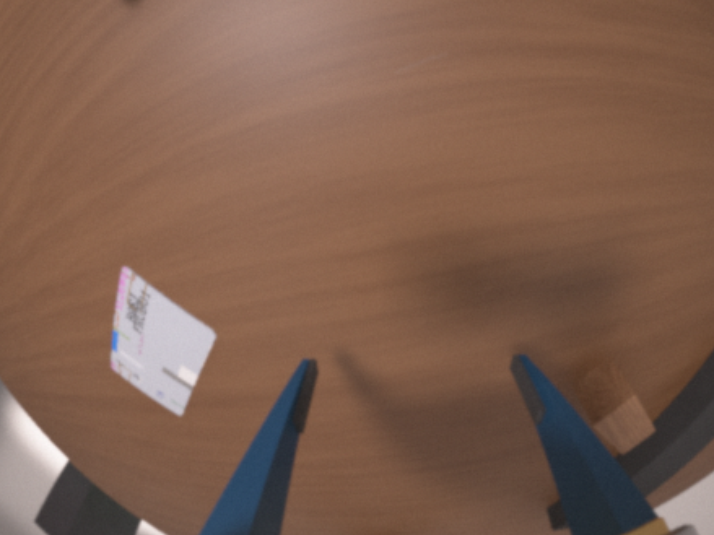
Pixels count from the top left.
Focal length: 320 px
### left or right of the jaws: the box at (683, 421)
Right.

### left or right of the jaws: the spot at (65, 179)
Left.

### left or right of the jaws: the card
Left.

